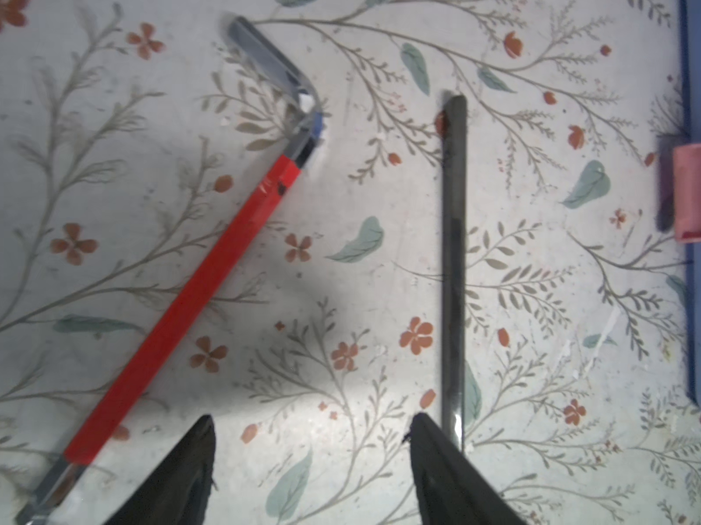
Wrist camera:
- The gripper is over the red-sleeved hex key at (183, 309) and must go to the black hex key at (453, 272). Which way across the image should it move, left or right?
- Right
- In a left-right flipped copy of this image, is the black hex key at (453, 272) to the left or right of the gripper?
- Left
